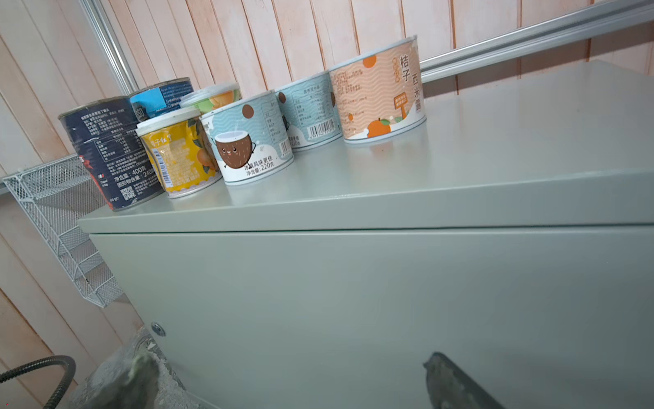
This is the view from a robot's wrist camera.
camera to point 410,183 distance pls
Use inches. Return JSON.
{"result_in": 6}
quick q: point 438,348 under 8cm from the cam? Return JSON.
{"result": false}
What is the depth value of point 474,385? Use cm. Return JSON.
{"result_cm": 8}
